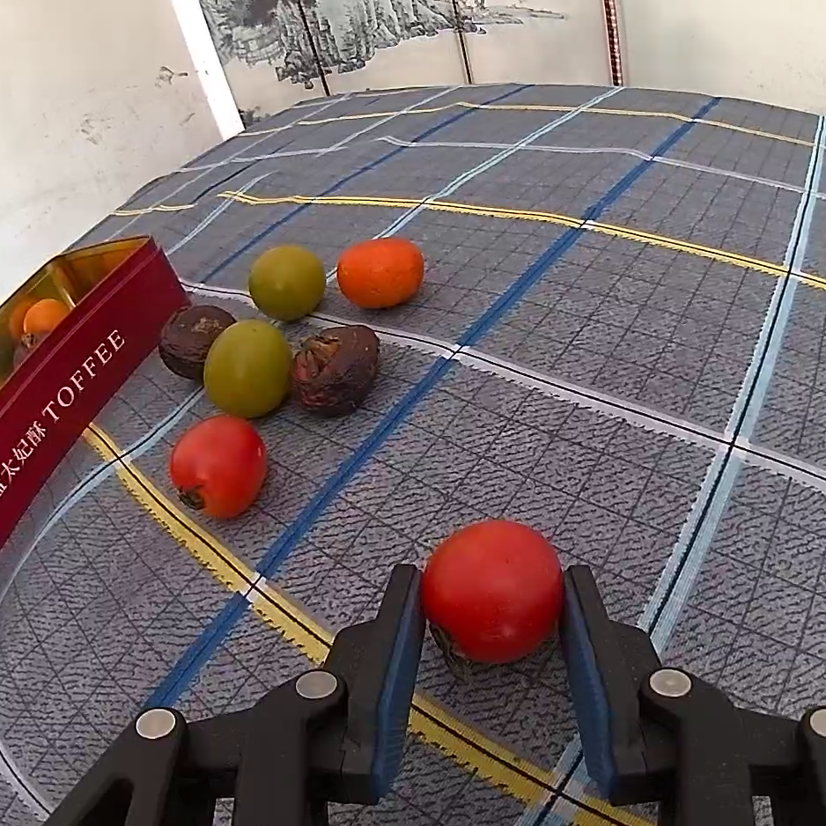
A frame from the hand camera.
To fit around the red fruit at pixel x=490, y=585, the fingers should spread 3 centimeters.
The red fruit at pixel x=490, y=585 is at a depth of 10 centimeters.
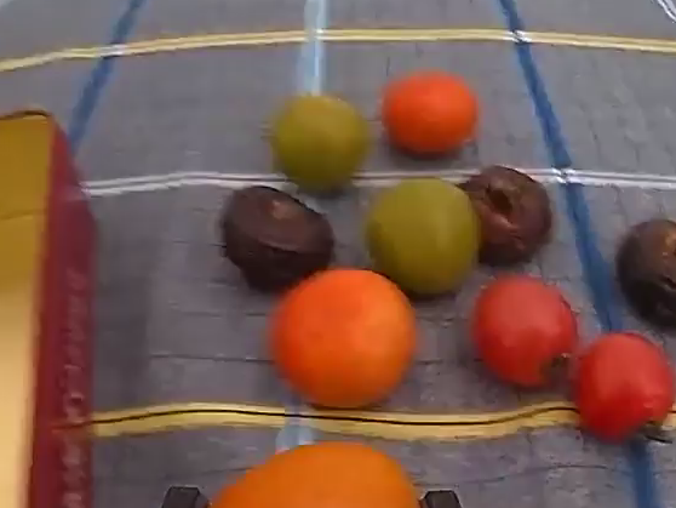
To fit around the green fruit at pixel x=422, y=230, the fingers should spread 4 centimeters.
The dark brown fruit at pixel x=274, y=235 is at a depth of 23 centimeters.
